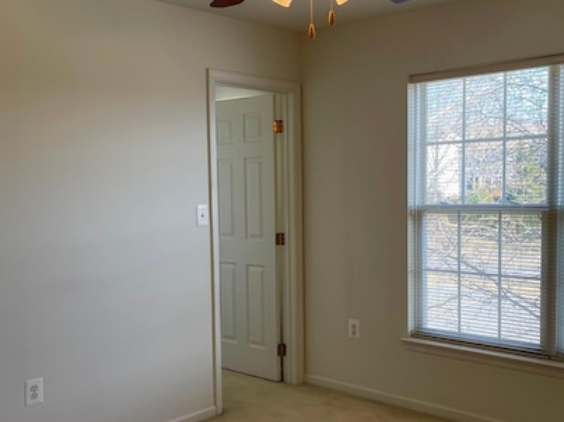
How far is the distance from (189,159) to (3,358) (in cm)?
141

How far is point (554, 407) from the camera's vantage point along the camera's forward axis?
10.3ft

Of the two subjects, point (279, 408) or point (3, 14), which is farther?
point (279, 408)

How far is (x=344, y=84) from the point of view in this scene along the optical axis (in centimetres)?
393

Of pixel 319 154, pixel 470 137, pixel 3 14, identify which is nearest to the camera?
pixel 3 14

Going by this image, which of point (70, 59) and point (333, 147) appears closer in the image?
point (70, 59)

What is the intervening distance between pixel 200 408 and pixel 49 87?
1964mm

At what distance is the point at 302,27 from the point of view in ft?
13.0

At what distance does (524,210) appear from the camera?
3223 mm

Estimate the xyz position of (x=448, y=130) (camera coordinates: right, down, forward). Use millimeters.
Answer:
(955, -461, 3518)

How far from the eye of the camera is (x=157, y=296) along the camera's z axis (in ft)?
11.0

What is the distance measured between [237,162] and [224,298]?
1.03 meters

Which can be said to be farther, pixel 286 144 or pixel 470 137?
pixel 286 144

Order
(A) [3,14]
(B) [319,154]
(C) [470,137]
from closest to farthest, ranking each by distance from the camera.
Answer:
(A) [3,14]
(C) [470,137]
(B) [319,154]

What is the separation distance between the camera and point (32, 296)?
2.84 meters

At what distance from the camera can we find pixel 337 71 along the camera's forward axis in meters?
3.96

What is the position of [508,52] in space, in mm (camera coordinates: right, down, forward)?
(1196, -837, 3243)

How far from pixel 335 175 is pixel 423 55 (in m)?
0.93

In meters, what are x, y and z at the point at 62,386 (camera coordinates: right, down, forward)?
(-1.06, 0.85, 2.95)

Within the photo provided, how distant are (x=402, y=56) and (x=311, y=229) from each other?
50.0 inches

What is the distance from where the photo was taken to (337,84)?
3970 mm

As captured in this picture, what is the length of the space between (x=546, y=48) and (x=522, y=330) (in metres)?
1.48

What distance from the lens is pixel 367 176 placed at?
3835 millimetres
